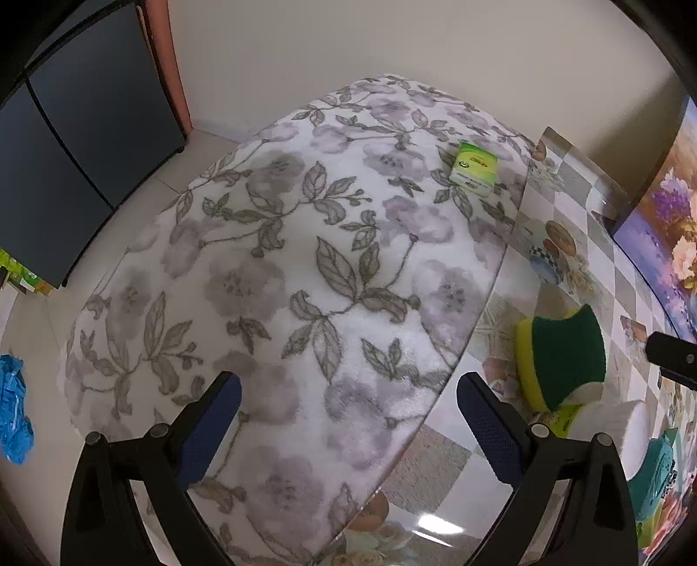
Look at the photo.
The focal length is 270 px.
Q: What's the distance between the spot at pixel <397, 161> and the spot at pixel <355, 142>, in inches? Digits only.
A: 2.2
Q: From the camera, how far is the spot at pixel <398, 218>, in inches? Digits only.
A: 9.1
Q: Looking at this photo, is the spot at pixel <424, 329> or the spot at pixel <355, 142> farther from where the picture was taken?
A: spot at pixel <355, 142>
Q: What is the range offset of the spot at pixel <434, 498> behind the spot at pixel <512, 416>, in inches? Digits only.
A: 2.9
